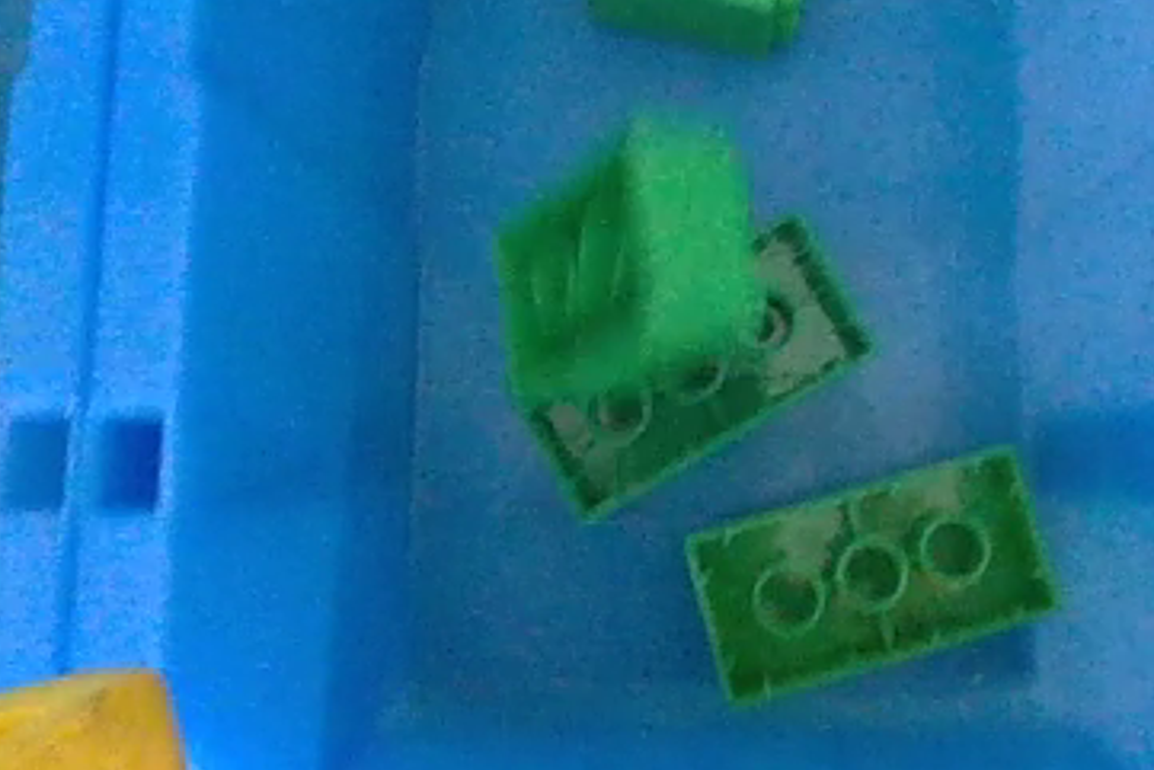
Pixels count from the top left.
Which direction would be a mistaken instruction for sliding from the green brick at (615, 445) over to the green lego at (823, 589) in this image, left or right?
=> left
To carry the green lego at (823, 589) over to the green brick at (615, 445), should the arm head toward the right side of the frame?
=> no
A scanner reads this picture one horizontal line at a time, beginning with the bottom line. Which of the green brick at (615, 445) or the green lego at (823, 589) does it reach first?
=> the green lego
